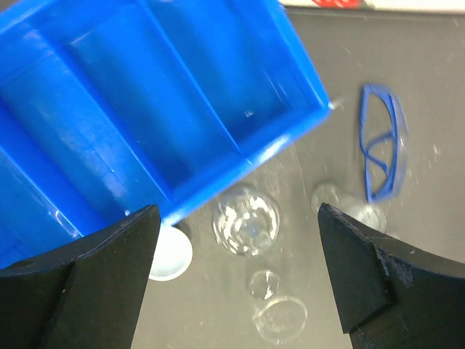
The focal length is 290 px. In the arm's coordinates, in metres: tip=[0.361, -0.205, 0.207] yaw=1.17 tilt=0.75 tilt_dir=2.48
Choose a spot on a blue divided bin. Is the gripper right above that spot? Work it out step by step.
Blue divided bin: at (141, 103)
Going straight down, the gripper lands at: (209, 175)
Gap right in the picture ~ -0.065 m
Gap up in the picture ~ 0.071 m
Picture right, in the arm's axes = (cos(yaw), sin(yaw)) = (cos(1.17), sin(1.17)) = (0.390, 0.921)
Picture up, in the arm's axes = (-sin(yaw), cos(yaw)) = (-0.921, 0.390)
Move = gap right * picture right + gap up * picture up = -0.065 * (0.390, 0.921) + 0.071 * (-0.921, 0.390) = (-0.091, -0.032) m
New position = tip + move = (0.361, -0.205) + (-0.091, -0.032) = (0.270, -0.237) m
Distance to move = sqrt((-0.091)**2 + (-0.032)**2) = 0.096 m
Lined up (within 0.02 m)? 0.096 >= 0.02, so no
